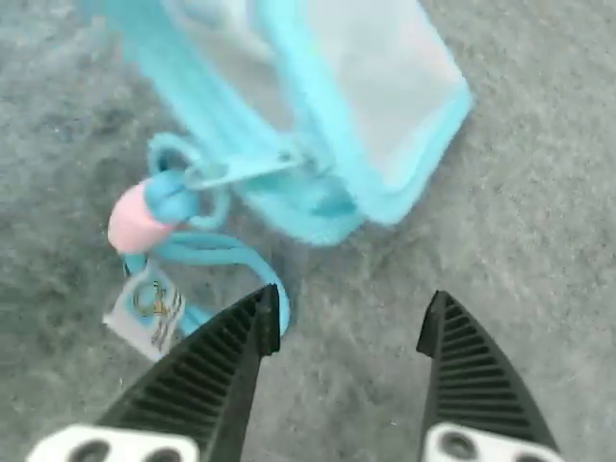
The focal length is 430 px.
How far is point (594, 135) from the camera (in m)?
0.279
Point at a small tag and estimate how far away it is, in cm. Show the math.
Location: (146, 313)
Edges: (122, 289), (174, 329)
Span in the image = sqrt((174 - 122)**2 + (329 - 289)**2) = 66 px
True span ~ 2.8 cm
Depth = focal length * true span / span in the image = 430 * 2.8 / 66 = 18.2 cm
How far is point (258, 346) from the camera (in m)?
0.118
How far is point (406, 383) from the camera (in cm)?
20.4
